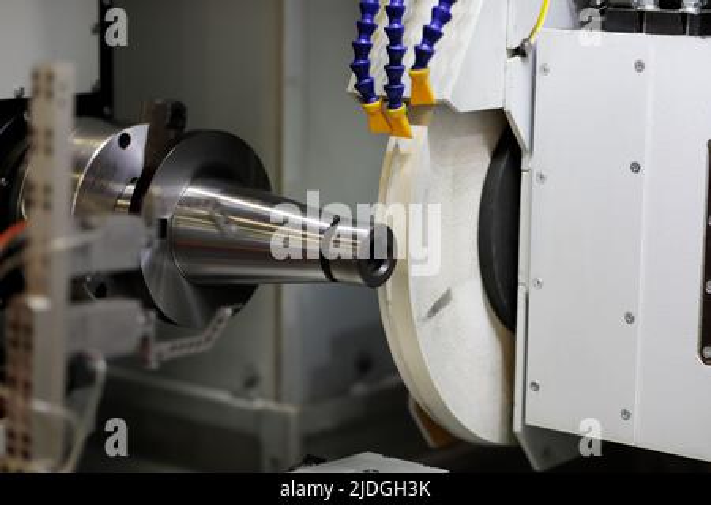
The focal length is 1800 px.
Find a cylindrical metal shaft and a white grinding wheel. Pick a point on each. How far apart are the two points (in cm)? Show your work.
Cylindrical metal shaft: at (272, 240), depth ~ 129.9 cm
White grinding wheel: at (455, 294), depth ~ 135.0 cm
Offset in the image plane ~ 14.1 cm
Depth offset = 135.0 - 129.9 = 5.1 cm
Total distance = sqrt(offset in the image plane**2 + depth offset**2) = sqrt(14.1**2 + 5.1**2) = 15.0 cm
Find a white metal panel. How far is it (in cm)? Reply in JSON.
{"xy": [586, 234], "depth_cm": 131.4}
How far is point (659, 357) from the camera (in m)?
1.29
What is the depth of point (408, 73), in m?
1.26
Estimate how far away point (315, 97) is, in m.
1.55
